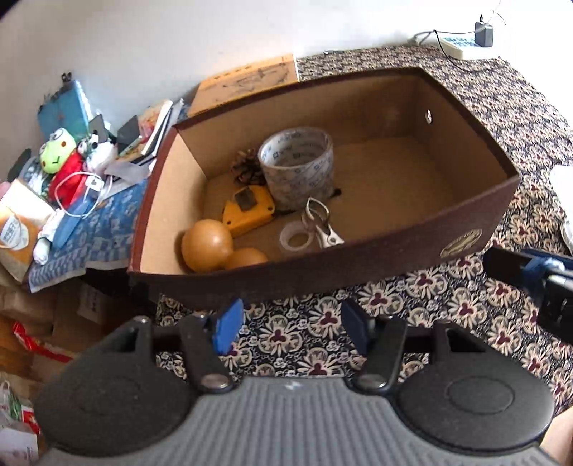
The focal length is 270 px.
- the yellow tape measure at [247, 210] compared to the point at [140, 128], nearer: The yellow tape measure at [247, 210].
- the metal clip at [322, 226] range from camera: 254 mm.
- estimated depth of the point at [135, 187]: 454 mm.
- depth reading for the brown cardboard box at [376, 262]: 185 mm.
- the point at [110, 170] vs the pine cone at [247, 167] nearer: The pine cone at [247, 167].
